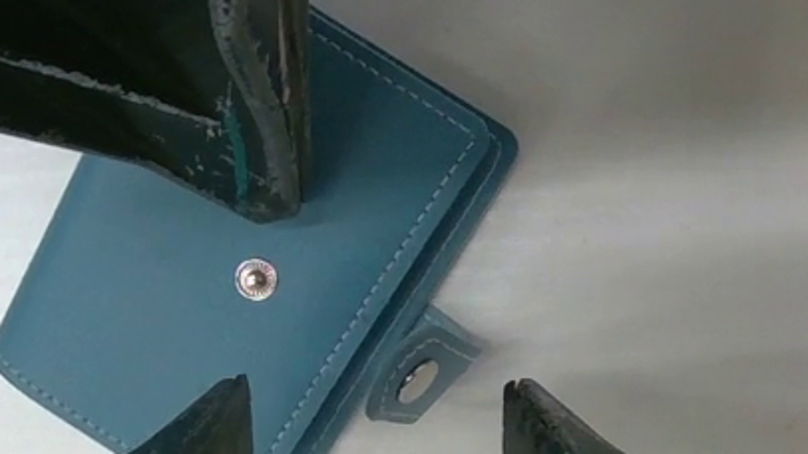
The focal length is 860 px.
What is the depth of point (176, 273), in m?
0.184
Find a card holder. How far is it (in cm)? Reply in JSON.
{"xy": [180, 295], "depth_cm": 18.5}
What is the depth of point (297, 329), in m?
0.184
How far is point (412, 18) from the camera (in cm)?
18.0
